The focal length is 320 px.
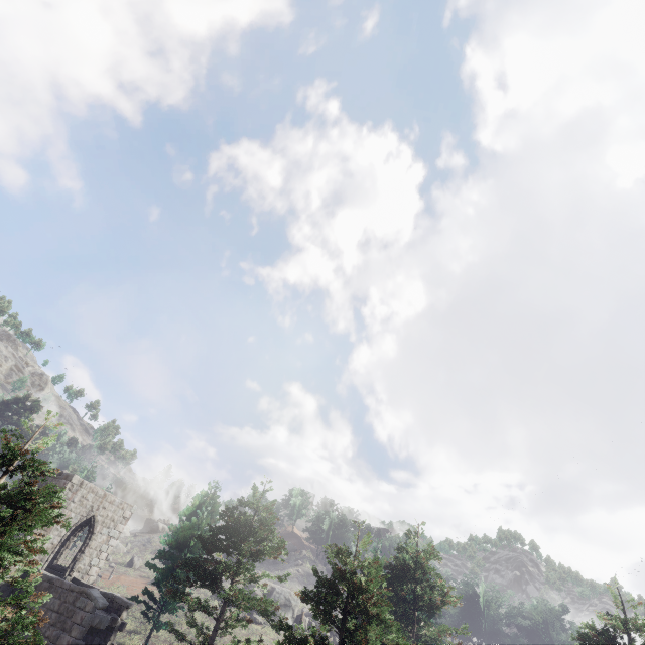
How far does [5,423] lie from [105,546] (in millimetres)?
36647

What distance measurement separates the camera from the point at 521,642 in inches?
1850

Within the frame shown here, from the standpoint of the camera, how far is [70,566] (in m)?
19.8

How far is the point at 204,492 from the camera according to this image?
36.6 metres

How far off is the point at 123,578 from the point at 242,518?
39370 mm

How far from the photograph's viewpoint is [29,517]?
8.71m

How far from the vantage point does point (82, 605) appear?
1548 centimetres

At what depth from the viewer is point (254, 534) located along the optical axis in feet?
59.0

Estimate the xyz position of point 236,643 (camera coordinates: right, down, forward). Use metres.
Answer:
(-4.28, 15.96, 16.03)

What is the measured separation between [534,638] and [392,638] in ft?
205

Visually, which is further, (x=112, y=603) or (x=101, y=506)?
(x=101, y=506)

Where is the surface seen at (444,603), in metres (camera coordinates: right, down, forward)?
(6.95, 15.94, 18.31)

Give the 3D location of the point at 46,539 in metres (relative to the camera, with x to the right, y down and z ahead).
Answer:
(-8.78, 6.92, 10.27)

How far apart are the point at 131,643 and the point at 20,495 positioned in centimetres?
2401

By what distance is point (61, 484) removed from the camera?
64.5ft

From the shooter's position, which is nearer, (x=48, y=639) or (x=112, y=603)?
(x=48, y=639)

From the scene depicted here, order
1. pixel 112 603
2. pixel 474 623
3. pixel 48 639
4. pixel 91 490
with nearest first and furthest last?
pixel 48 639 → pixel 112 603 → pixel 91 490 → pixel 474 623

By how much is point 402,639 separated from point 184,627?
29.1 meters

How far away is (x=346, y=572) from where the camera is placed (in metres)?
12.2

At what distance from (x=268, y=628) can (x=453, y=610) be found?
1328 inches

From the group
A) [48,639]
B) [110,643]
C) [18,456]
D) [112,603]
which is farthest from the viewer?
[112,603]

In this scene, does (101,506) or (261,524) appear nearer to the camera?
(261,524)

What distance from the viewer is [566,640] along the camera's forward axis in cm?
4947
